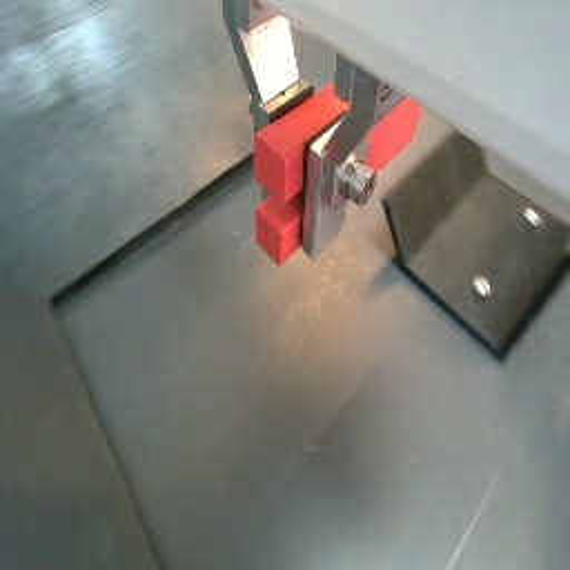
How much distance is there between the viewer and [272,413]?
207 millimetres

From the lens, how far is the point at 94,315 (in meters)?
0.242

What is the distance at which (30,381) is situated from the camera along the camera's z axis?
18.5 centimetres

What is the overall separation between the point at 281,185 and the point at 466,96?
0.067 meters

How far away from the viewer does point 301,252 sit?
266 millimetres

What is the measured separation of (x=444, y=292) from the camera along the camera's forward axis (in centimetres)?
23.8

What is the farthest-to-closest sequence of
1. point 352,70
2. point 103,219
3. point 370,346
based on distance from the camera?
point 103,219
point 370,346
point 352,70

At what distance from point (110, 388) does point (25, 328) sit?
2.21 inches

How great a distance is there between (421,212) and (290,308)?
112 millimetres

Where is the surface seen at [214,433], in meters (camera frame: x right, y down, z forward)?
(-0.037, 0.064, 0.202)

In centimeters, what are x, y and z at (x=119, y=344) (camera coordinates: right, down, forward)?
(-10.6, 2.8, 23.1)

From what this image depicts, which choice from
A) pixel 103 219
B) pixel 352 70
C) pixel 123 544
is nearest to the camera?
pixel 352 70

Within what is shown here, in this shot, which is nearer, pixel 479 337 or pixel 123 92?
pixel 479 337

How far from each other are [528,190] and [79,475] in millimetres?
363

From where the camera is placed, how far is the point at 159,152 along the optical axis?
27.1cm

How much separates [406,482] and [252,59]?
0.568 ft

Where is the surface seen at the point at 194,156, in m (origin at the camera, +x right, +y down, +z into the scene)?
(-0.068, -0.080, 0.284)

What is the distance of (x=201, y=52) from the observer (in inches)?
11.35

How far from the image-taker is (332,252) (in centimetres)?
26.6

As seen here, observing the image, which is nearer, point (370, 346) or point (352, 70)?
point (352, 70)

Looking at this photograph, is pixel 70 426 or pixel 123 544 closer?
pixel 123 544

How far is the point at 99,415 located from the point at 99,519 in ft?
0.191

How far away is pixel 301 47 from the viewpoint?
13.15 inches
